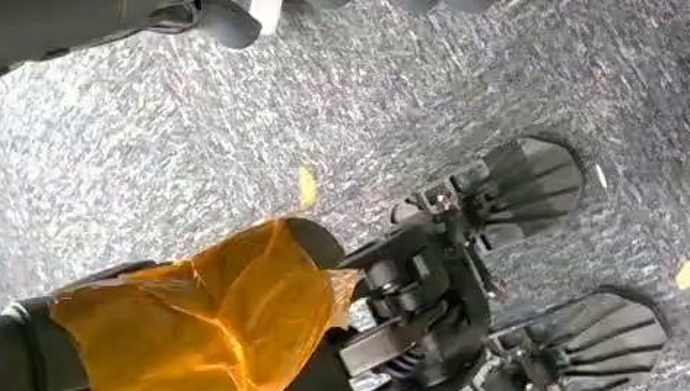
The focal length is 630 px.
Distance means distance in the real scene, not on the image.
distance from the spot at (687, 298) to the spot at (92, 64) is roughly 1.003 m
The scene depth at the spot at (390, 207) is 0.861 m.
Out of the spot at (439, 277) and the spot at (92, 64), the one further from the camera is the spot at (92, 64).
